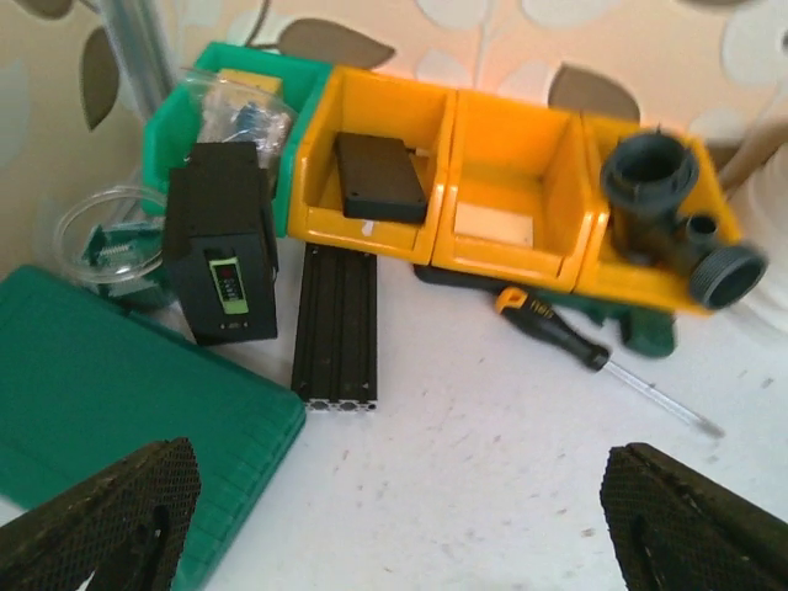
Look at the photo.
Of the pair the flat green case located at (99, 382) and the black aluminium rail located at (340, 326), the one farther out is the black aluminium rail.
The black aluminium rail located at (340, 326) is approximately 0.06 metres in width.
